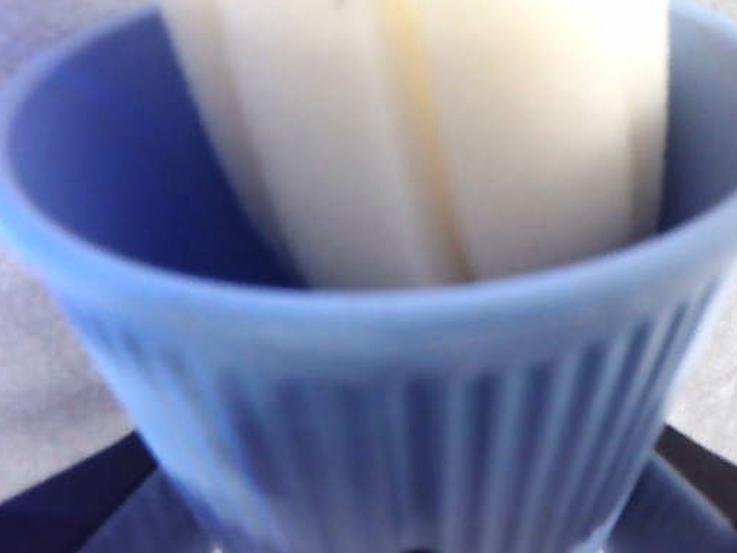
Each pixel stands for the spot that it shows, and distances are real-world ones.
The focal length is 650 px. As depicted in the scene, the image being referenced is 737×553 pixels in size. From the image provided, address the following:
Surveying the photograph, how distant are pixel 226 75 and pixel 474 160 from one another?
3.3 cm

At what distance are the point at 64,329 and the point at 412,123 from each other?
10.4 cm

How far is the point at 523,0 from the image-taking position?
0.071 metres

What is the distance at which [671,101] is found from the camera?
0.266ft

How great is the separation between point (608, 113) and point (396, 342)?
52 mm

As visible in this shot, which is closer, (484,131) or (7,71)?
(484,131)

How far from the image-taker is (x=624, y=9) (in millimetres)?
77

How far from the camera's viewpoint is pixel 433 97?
7.5cm

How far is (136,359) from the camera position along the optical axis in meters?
0.055

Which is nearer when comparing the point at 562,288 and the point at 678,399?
the point at 562,288

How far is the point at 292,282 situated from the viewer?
96mm

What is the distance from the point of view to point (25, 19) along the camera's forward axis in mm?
118

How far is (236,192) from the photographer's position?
0.318 ft

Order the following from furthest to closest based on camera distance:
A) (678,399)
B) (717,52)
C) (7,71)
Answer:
(678,399), (7,71), (717,52)

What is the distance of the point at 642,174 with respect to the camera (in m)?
0.084

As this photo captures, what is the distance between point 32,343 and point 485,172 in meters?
0.110

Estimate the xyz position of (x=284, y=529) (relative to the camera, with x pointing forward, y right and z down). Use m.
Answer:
(0.067, -0.008, 0.026)

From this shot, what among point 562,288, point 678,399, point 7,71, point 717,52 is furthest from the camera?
point 678,399

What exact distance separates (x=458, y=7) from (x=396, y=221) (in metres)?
0.025

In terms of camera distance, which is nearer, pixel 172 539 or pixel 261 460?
pixel 261 460

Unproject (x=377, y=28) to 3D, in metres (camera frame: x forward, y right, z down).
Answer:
(0.070, 0.001, -0.027)

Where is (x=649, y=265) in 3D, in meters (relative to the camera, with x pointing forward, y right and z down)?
(0.048, 0.021, -0.001)
